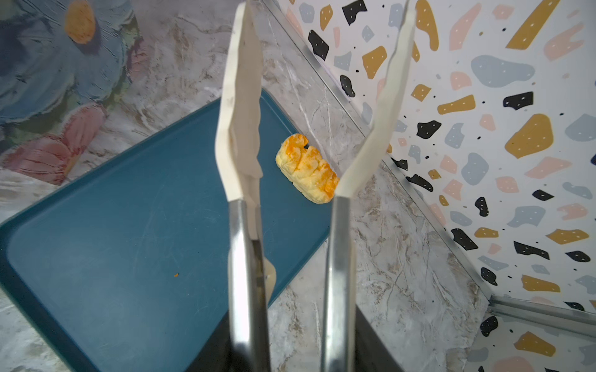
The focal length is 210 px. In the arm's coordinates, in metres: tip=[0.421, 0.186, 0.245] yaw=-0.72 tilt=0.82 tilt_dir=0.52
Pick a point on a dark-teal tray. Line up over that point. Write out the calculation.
Dark-teal tray: at (128, 209)
Going straight down, the gripper lands at: (295, 303)
Offset right in the image ≈ -0.148 m
Offset up in the image ≈ 0.068 m
Image right, in the arm's axes = (cos(yaw), sin(yaw)) = (cos(-0.72), sin(-0.72)) = (0.752, -0.659)
Image up, in the arm's axes = (-sin(yaw), cos(yaw)) = (0.659, 0.752)
Move = offset right * image right + offset up * image up = -0.148 * (0.752, -0.659) + 0.068 * (0.659, 0.752) = (-0.066, 0.149) m
New position = tip + move = (0.421, 0.186) + (-0.066, 0.149) = (0.355, 0.335) m
Distance to move = sqrt((-0.066)^2 + 0.149^2) = 0.163 m
Lined up to begin with (within 0.02 m)? 0.163 >= 0.02, so no
